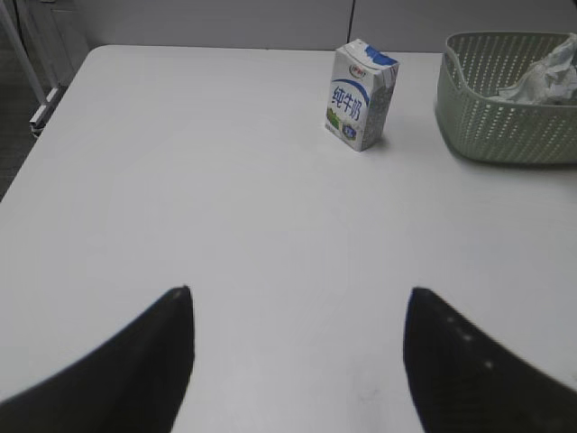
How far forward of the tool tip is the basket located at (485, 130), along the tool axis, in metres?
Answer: 0.372m.
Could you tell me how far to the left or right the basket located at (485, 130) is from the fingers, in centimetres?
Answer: 20.3cm to the right.
